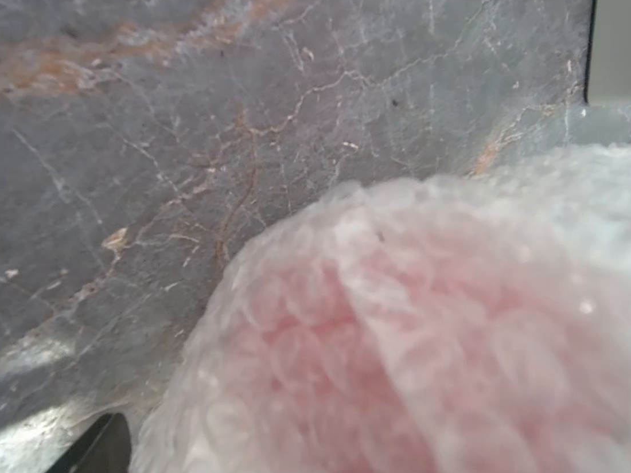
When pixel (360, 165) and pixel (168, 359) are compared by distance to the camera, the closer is pixel (168, 359).
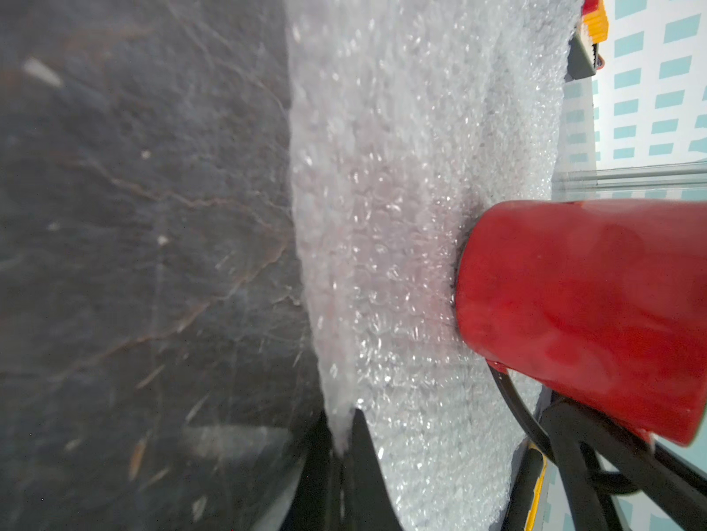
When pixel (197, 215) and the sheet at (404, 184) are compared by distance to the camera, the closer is pixel (197, 215).
